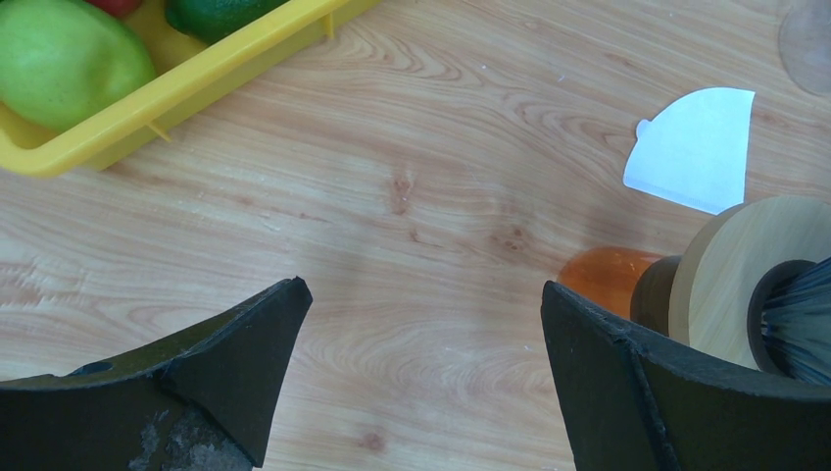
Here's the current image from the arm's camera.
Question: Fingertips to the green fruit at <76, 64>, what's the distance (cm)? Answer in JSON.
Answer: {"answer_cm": 20.0}

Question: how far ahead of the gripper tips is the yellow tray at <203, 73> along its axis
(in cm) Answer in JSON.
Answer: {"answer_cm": 12.3}

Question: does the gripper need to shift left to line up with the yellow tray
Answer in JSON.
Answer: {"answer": true}

